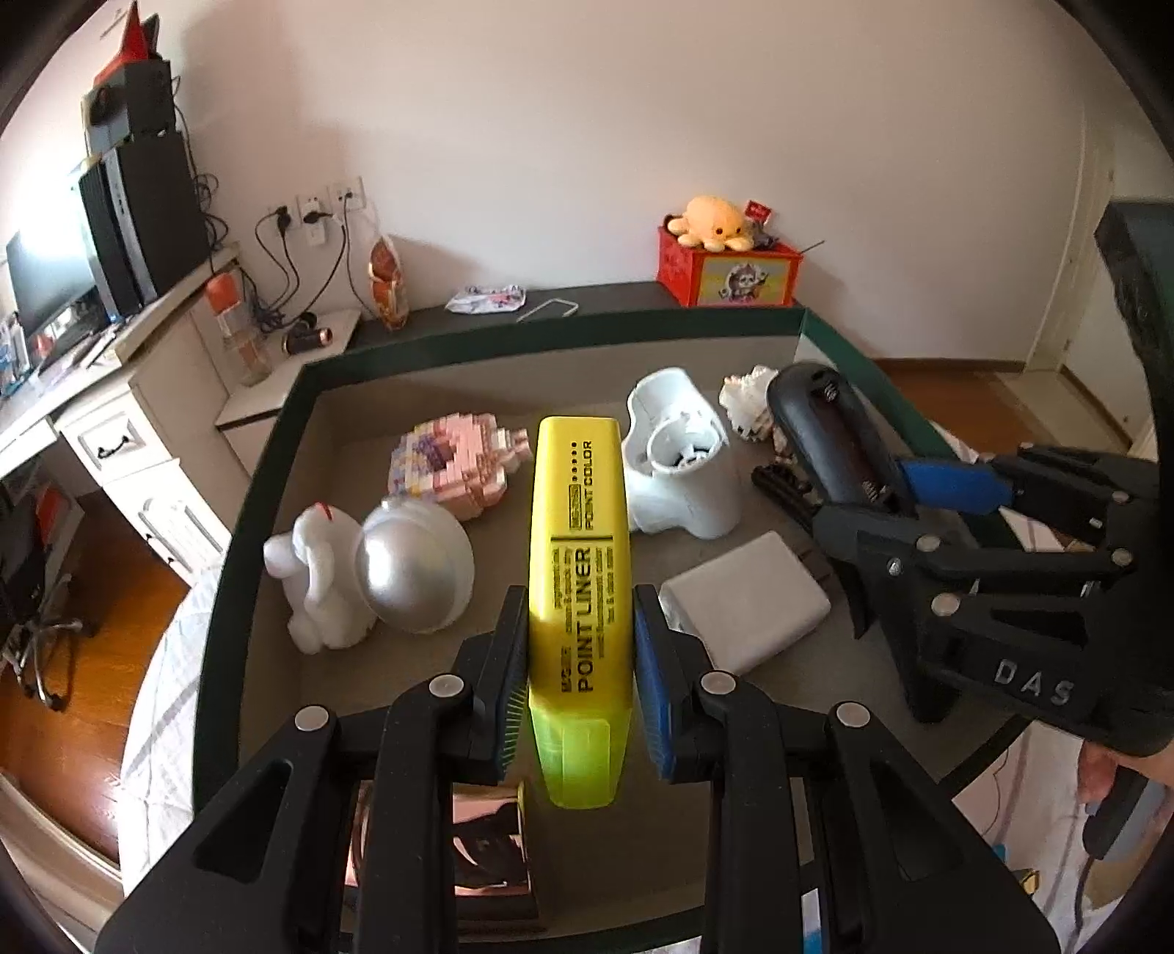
> Suppose the pink block model stays put and the remote is blown away from it. Would the remote drift to the right in the photo?
yes
> In standard pixel coordinates, does the pink block model have a larger x-coordinate than the shell?
no
> Printed on a clear overhead transparency and flipped over, which side of the remote would the silver dome show up on, right or left?
right
> Which of the silver dome or the shell could the wrist camera touch with a longer straight move?
the shell
